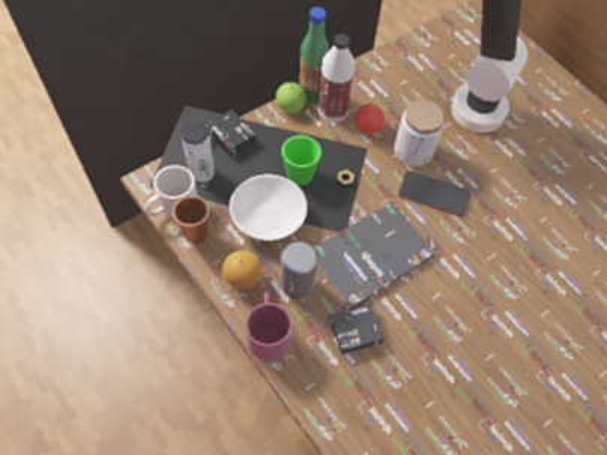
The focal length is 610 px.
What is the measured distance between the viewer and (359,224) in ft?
4.180

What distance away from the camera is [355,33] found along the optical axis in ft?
6.892

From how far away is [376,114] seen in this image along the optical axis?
1.367 meters

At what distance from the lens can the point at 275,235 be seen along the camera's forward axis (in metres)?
1.259

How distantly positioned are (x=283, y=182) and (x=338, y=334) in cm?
34.8

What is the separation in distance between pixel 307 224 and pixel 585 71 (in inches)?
52.75

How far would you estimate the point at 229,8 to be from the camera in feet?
5.507

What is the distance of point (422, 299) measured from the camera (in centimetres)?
120.7

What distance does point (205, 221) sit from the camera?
1.188m

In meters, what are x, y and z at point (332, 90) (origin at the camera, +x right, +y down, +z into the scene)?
(0.064, -0.292, 1.343)

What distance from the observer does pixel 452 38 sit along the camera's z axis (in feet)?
5.201

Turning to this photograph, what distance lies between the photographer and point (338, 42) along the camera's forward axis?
1.259 meters

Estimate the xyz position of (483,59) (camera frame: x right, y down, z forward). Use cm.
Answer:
(37.5, -35.0, 129.4)

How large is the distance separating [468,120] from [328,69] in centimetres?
35.2

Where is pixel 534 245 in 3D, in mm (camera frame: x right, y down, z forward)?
(490, 38, 1281)

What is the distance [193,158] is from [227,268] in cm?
24.6
